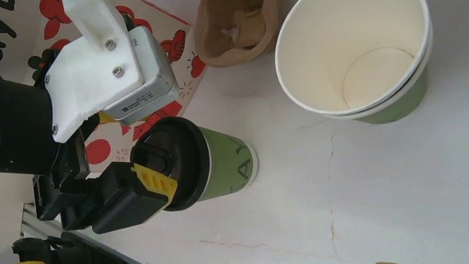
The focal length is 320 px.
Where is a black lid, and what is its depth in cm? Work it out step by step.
Position in the image: (172, 148)
Endpoints: (152, 126), (201, 195)
Size in the image = √((201 - 152)² + (195 - 126)²) = 85 px
Real size ≈ 7.9 cm
Depth = focal length · real size / size in the image = 320 · 7.9 / 85 = 29.7 cm
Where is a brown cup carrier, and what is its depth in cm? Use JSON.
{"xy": [237, 18], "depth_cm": 39.1}
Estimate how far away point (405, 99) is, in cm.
21.9
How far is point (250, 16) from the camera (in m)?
0.380
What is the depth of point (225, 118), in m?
0.406
